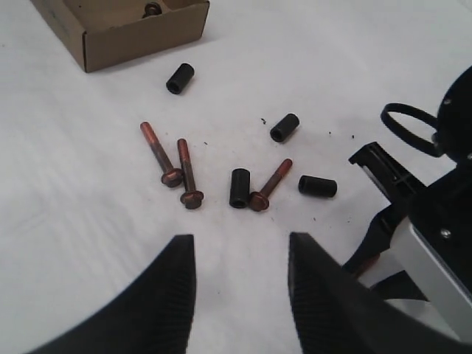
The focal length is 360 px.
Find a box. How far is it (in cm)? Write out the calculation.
Position in the image: (147, 37)
Edge pixels: (57, 36), (200, 36)
Apparent size = 200 − 57 = 143 px
Actual size ≈ 15.6 cm
Depth = focal length × actual size ÷ apparent size = 360 × 15.6 ÷ 143 = 39.3 cm
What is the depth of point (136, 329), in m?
0.068
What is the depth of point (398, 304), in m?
0.288
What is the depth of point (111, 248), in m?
0.277
